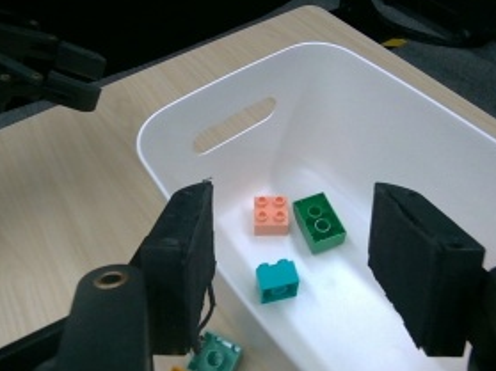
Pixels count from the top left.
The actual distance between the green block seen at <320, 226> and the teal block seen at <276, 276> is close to seven centimetres.
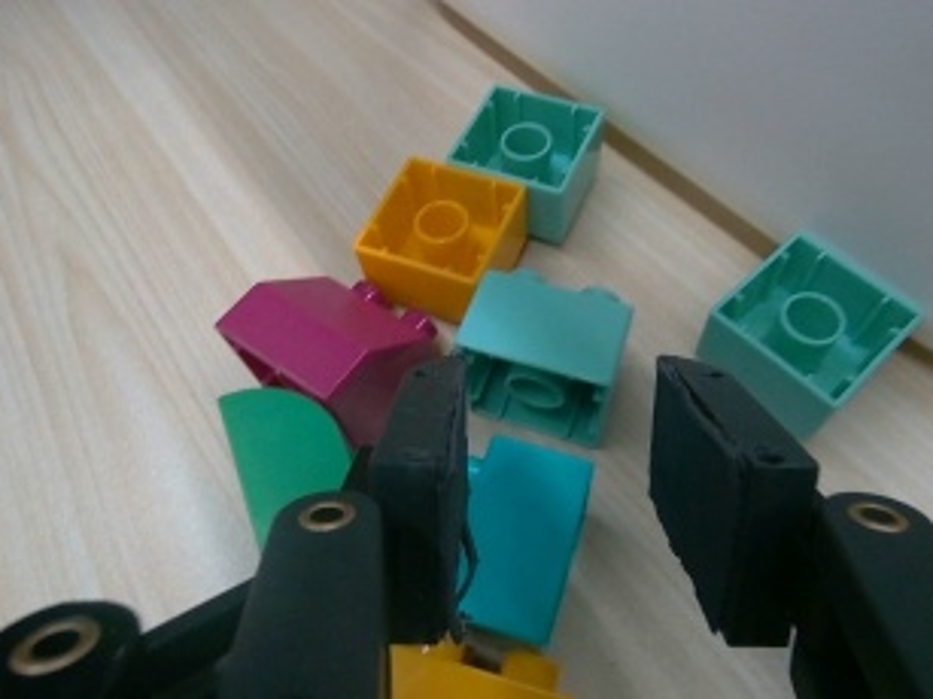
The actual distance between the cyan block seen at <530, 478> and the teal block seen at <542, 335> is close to three centimetres.
